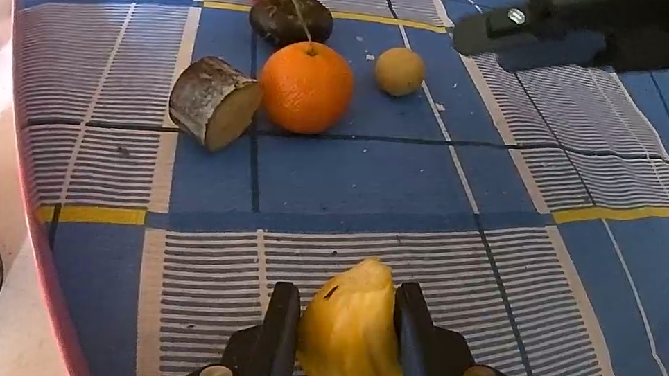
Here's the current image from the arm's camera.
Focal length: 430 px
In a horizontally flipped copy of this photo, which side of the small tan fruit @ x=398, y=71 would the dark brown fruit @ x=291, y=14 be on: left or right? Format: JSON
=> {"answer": "right"}
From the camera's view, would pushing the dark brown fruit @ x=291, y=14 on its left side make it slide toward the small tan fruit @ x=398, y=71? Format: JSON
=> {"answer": "yes"}
